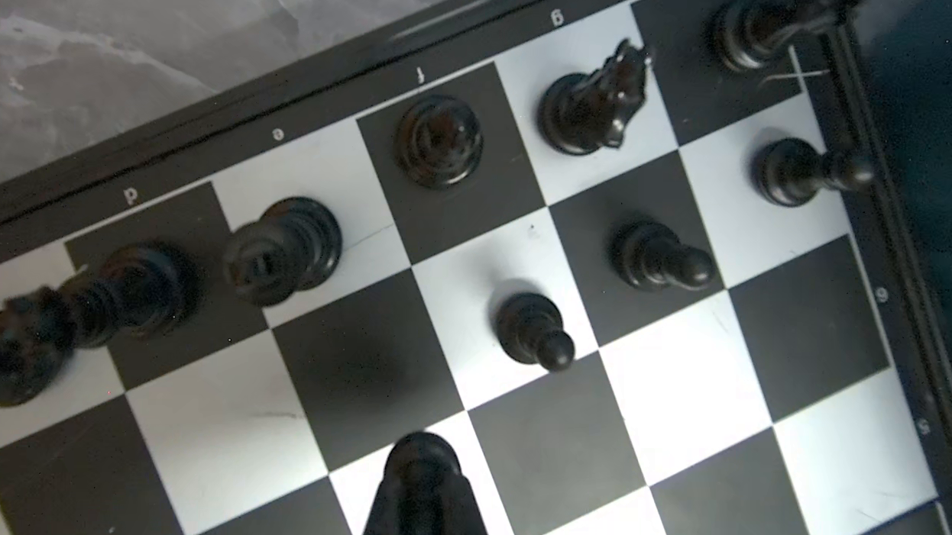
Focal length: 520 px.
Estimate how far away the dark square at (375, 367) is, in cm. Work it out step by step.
Physical size ≈ 3.5 cm
Opposite edges: (300, 400), (438, 340)
Apparent size = √((438 - 300)² + (400 - 340)²) = 150 px
Depth = focal length × physical size / apparent size = 520 × 3.5 / 150 = 12.1 cm
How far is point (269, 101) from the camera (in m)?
0.118
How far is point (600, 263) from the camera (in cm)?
12.6
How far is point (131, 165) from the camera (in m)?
0.117
